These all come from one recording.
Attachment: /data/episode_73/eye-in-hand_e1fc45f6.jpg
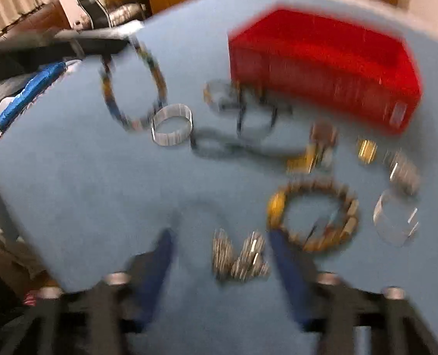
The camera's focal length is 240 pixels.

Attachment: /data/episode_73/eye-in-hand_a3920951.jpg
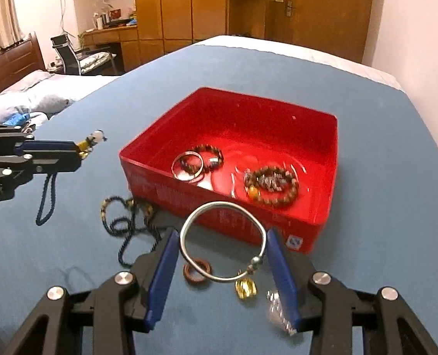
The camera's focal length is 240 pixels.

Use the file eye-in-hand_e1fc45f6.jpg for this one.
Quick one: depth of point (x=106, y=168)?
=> That's 238 mm.
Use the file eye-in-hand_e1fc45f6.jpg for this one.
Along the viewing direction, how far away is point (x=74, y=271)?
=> I'd estimate 176 mm.
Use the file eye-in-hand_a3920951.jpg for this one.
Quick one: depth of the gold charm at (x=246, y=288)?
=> Maybe 210 mm.
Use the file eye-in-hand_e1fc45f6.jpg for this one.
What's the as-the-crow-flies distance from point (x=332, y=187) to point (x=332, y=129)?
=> Estimated: 84 mm.
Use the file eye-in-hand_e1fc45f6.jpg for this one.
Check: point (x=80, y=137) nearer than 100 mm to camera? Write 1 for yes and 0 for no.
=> 0
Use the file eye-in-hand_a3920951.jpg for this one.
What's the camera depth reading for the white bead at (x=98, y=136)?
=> 182 mm.
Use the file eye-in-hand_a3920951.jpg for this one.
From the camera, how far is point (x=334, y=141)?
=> I'd estimate 322 mm.
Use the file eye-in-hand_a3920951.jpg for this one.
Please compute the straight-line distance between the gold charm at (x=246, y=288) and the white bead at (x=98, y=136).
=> Approximately 194 mm.
